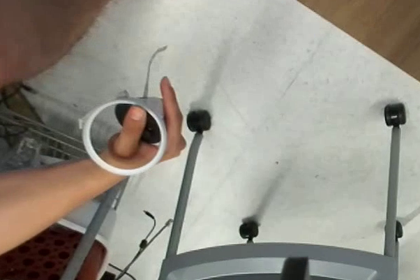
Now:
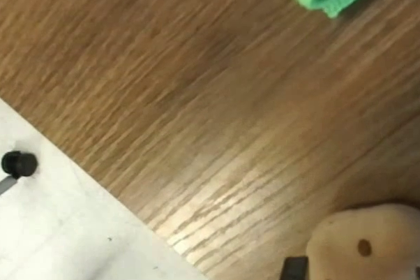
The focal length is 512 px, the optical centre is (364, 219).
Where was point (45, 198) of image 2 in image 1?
[221, 143]
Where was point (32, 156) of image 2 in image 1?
[205, 113]
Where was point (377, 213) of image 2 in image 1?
out of view
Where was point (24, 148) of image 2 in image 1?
[198, 108]
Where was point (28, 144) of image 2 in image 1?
[200, 104]
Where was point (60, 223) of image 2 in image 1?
[235, 160]
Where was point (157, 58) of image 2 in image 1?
out of view
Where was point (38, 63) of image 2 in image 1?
out of view
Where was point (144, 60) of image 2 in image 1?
out of view
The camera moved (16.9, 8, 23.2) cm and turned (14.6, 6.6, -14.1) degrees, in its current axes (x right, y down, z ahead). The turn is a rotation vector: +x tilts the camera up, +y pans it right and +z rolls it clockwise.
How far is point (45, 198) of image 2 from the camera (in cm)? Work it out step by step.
In image 1: (221, 143)
Lens distortion: small
Without the rotation = (221, 143) rotated by (-14.6, -6.6, 14.1) degrees = (165, 232)
Parallax in x = 165 - 45 = 120 px
Pixels from centre = 165 - 364 = -199 px
Depth = (focal length * move right - pixels from centre * move ahead) / parallax = (512 * 16.9 - (-199) * 23.2) / 120 = (8652.8 - (-4616.8)) / 120 = 13269.6 / 120 = 110.6 cm
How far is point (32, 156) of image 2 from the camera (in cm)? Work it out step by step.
In image 1: (205, 113)
Lens distortion: small
Without the rotation = (205, 113) rotated by (-14.6, -6.6, 14.1) degrees = (159, 199)
Parallax in x = 159 - 32 = 127 px
Pixels from centre = 159 - 364 = -205 px
Depth = (focal length * move right - pixels from centre * move ahead) / parallax = (512 * 16.9 - (-205) * 23.2) / 127 = (8652.8 - (-4756)) / 127 = 13408.8 / 127 = 105.6 cm
